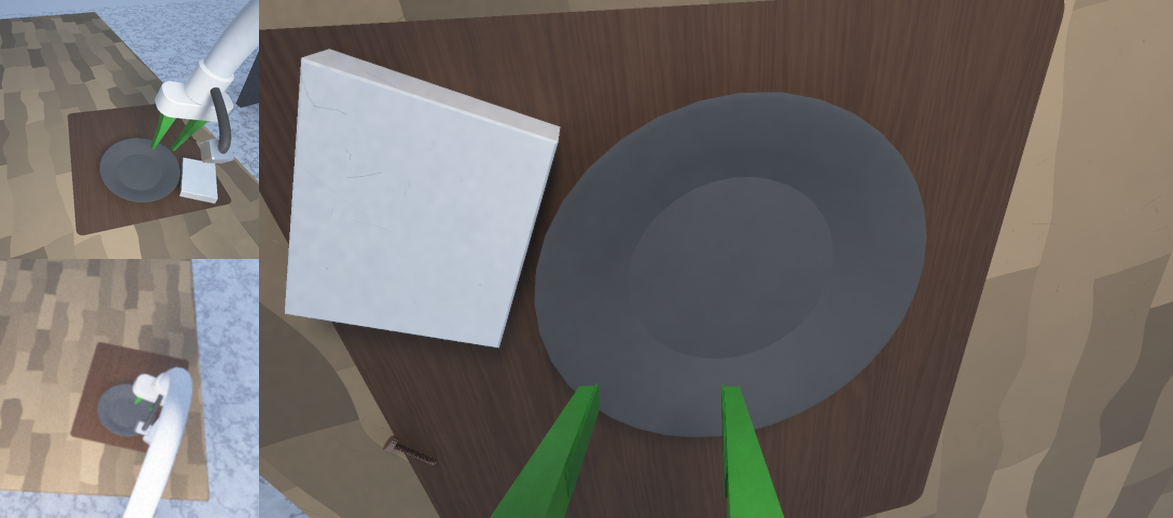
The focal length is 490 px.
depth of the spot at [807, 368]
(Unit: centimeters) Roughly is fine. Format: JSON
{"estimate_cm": 26}
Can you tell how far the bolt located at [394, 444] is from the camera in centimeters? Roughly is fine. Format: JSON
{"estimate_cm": 23}
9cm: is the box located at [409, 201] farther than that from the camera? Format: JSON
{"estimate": true}
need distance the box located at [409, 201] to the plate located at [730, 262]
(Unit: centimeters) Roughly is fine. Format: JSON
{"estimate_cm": 13}
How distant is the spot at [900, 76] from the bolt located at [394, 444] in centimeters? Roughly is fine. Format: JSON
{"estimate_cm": 28}
